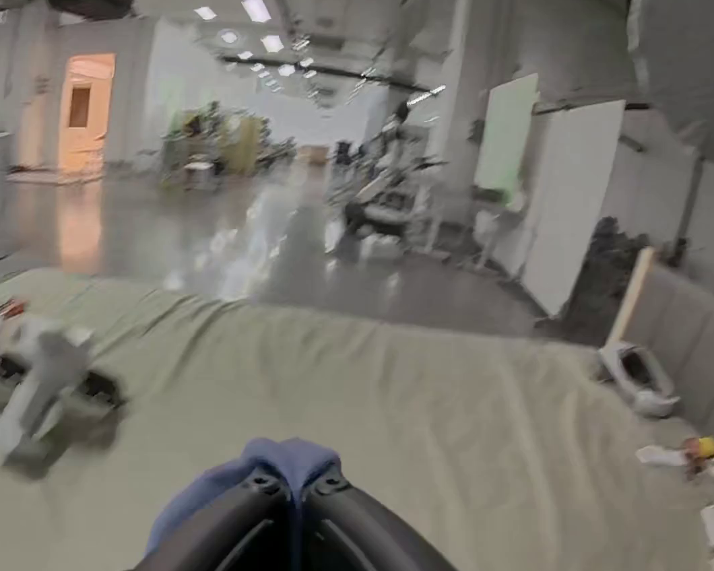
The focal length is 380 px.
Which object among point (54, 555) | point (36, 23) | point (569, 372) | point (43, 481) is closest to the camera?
point (54, 555)

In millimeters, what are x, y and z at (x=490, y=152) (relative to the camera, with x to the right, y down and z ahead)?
(1587, -1543, 4190)

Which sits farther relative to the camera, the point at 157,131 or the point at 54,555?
the point at 157,131

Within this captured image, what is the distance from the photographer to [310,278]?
2.781 metres

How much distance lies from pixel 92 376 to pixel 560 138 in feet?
12.533

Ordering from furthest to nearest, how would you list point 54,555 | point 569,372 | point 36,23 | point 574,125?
point 36,23
point 574,125
point 569,372
point 54,555

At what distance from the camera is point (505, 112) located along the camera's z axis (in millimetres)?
3918

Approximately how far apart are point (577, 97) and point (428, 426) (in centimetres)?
696.1

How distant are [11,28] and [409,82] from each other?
7.300m

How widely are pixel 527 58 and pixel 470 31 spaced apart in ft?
3.565

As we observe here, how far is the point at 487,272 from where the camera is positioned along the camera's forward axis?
3.982m

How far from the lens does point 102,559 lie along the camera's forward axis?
275mm

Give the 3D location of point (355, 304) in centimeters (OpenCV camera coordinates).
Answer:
(-0.5, 12.1, 250.4)

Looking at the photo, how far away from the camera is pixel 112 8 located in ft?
14.284

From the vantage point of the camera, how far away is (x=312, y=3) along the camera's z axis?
5875mm

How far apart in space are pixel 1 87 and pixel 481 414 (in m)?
7.820

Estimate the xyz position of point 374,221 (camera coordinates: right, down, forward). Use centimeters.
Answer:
(19.5, -67.4, 399.3)

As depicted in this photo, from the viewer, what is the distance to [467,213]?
5107 mm

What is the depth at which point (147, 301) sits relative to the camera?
86.6cm

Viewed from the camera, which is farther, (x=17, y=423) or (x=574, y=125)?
(x=574, y=125)

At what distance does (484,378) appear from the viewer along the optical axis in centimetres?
87.8

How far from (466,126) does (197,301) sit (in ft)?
17.931

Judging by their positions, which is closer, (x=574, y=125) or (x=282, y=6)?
(x=574, y=125)
